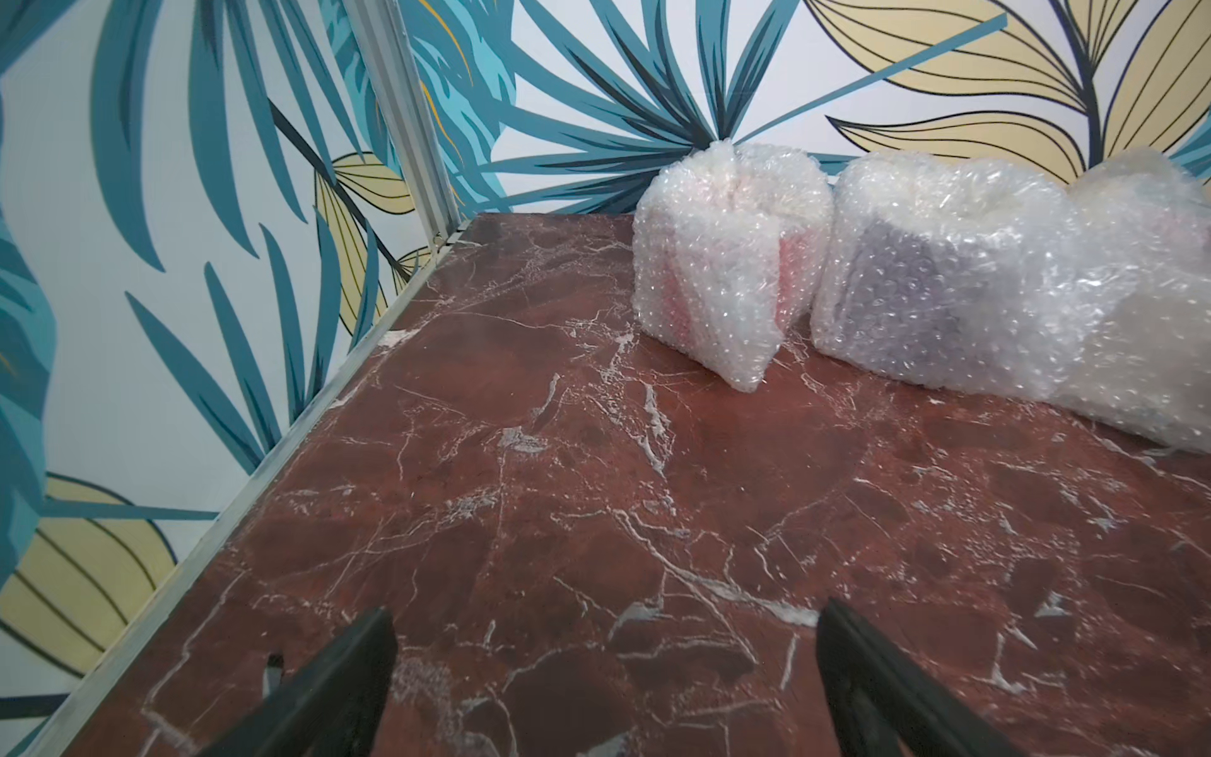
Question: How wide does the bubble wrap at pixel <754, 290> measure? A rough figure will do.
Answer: approximately 12 centimetres

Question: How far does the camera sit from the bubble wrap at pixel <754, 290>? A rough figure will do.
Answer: approximately 20 centimetres

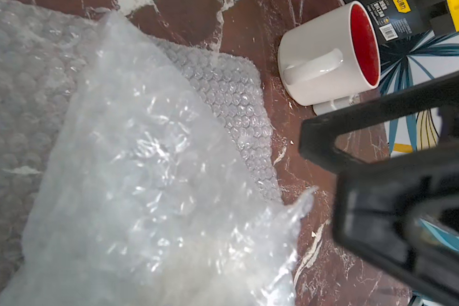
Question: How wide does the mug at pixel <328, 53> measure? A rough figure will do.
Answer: approximately 8 centimetres

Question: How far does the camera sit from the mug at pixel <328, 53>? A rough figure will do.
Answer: approximately 29 centimetres

